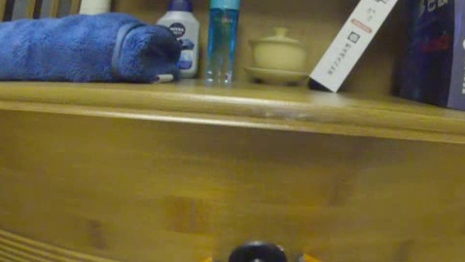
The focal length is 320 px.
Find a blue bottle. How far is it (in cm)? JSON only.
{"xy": [223, 33], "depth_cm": 40.6}
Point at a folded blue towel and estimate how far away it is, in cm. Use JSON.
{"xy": [72, 48], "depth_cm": 19.3}
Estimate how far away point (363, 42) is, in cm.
30.8
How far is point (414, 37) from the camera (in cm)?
36.8
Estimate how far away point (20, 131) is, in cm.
13.6
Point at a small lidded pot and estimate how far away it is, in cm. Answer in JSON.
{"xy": [278, 55], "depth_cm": 38.3}
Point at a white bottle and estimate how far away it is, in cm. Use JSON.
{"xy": [181, 25], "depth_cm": 40.8}
